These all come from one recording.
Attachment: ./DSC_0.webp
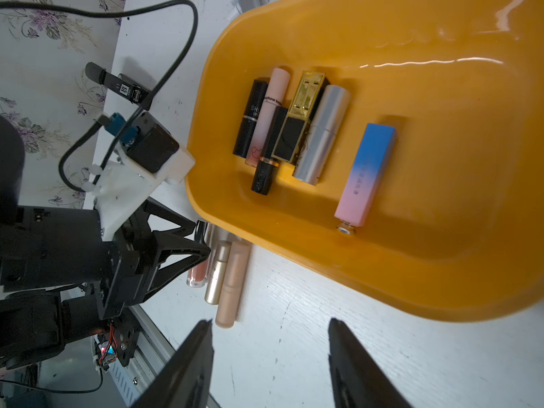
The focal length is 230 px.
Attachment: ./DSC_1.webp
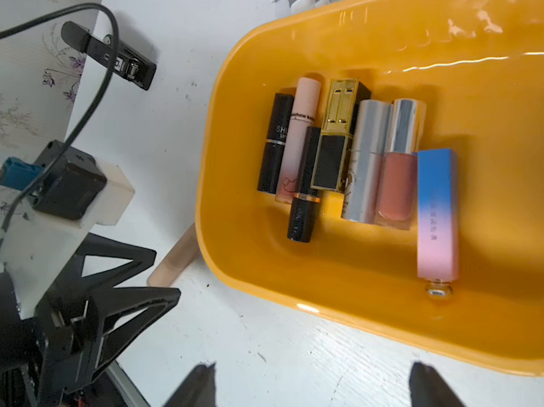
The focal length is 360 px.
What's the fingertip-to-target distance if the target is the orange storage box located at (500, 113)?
181 mm

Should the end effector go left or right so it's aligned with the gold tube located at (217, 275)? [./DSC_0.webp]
left

